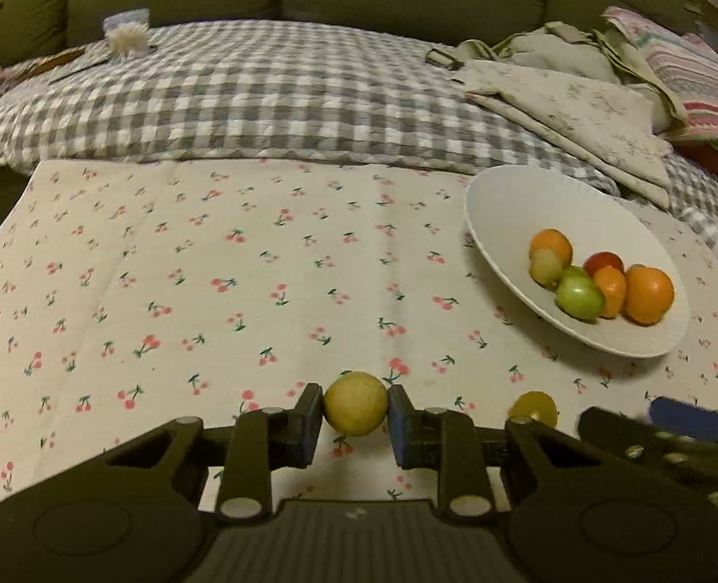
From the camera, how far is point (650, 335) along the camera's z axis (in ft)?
0.734

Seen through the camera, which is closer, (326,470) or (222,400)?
(326,470)

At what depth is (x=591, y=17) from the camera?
2.086 ft

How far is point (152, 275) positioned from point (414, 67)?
439 mm

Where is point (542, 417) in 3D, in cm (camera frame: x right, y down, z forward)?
(10.0, 6.8, 18.8)

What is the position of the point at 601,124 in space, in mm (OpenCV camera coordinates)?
(353, -246, 450)

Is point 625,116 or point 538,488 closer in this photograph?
point 538,488

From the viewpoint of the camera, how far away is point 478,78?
16.58 inches

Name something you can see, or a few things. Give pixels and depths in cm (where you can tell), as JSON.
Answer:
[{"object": "pale yellow round fruit", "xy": [354, 411], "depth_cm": 13.8}, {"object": "grey checked blanket", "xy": [255, 102], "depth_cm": 34.9}, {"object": "plate", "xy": [507, 206], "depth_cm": 31.1}, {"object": "yellow-green fruit", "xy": [533, 406]}, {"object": "striped pillow", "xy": [700, 86]}, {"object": "cherry-print cloth", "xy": [202, 290], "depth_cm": 24.9}]

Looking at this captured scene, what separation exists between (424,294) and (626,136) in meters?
0.443

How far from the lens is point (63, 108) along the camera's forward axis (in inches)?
12.71

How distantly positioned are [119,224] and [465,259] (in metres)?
0.291

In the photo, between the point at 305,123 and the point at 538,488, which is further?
the point at 305,123

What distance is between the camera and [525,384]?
8.86 inches

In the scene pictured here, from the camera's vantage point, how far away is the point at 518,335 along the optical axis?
25.1 cm

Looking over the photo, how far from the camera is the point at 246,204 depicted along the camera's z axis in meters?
0.311

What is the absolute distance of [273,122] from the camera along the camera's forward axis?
349 mm

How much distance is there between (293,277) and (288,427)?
0.166 meters
